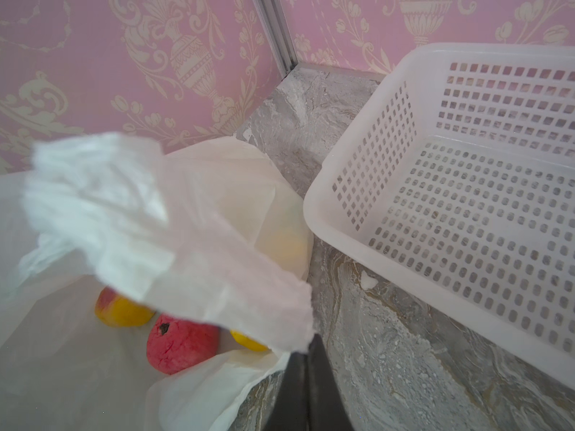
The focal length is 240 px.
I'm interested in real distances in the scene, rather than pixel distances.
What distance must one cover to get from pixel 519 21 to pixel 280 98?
38.8 centimetres

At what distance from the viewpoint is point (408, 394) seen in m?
0.216

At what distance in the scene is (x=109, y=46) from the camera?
0.388m

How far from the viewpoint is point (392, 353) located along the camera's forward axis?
23.5cm

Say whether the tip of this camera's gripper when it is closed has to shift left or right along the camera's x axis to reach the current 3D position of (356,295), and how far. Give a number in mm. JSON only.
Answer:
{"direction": "right", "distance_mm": 73}

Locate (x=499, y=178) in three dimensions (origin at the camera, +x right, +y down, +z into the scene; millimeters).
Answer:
(257, -42, 271)

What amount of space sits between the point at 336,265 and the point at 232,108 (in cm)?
43.9

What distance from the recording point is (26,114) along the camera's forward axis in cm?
36.3

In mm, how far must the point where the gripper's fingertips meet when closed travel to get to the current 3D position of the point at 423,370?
195

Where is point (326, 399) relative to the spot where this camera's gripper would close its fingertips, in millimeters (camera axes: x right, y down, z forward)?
(3, -4, -32)

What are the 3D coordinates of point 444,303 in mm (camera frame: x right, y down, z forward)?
(104, 54, 152)

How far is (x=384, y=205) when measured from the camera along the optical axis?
309mm

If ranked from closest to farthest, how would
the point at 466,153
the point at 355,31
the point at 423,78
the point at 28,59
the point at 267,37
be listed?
the point at 423,78
the point at 466,153
the point at 28,59
the point at 355,31
the point at 267,37

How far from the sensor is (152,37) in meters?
0.418

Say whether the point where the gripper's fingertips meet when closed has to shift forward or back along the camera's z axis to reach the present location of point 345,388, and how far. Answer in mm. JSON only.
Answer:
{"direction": "forward", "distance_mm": 142}

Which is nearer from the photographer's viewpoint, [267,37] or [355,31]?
[355,31]

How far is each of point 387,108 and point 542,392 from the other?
283 millimetres

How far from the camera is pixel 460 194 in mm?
278

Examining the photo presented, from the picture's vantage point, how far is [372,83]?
17.14 inches

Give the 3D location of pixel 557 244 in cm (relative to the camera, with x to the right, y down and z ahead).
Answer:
(27.0, 2.7, 22.0)

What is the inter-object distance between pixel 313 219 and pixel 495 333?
145 mm

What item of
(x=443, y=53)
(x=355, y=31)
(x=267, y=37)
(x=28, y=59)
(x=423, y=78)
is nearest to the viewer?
(x=443, y=53)

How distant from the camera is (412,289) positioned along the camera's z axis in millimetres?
164

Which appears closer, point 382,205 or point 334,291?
point 334,291

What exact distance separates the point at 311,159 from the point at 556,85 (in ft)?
0.955

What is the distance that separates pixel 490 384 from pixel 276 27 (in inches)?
25.85

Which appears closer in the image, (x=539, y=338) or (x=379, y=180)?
(x=539, y=338)
